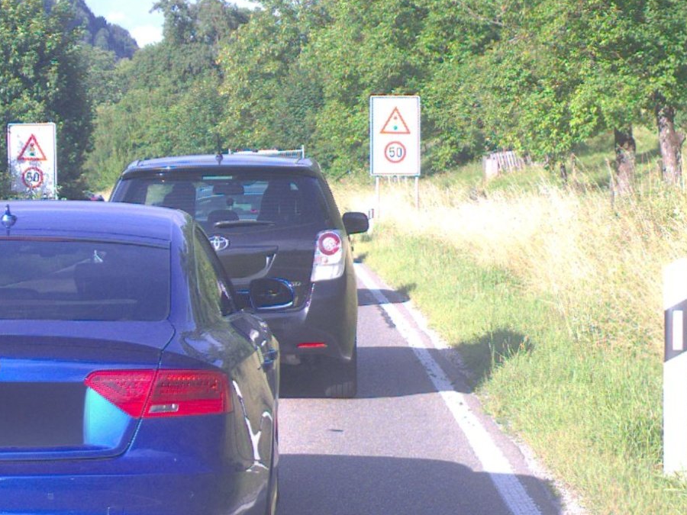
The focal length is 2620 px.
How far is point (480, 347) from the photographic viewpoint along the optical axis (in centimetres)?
2177

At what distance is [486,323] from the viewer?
23790 mm

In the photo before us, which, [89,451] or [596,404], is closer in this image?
[89,451]

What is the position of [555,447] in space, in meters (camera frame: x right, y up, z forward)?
(1.14, -1.02, 14.13)

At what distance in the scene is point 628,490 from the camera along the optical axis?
1173cm

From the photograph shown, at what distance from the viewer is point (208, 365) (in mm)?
7914

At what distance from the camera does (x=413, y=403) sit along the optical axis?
17120mm

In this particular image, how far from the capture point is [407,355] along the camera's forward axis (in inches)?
830

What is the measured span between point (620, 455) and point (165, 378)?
567 centimetres

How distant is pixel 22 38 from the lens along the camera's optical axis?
242 ft

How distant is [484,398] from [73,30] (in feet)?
193

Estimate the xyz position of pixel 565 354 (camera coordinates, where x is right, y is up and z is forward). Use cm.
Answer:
(158, -69, 1866)

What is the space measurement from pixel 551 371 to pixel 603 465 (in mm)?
4492

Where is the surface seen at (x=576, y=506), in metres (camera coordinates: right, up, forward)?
(1.06, -1.12, 11.90)

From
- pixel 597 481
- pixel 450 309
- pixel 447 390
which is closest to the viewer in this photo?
pixel 597 481

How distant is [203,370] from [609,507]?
4036 millimetres

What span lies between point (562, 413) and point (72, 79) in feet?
200

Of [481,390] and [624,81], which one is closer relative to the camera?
[481,390]

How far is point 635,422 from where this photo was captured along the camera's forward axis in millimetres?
13715

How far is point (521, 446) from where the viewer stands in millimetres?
14415

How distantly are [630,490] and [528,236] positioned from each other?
2156cm

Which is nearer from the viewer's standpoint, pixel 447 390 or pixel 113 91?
pixel 447 390

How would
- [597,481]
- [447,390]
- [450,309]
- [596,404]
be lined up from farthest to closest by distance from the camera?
[450,309]
[447,390]
[596,404]
[597,481]
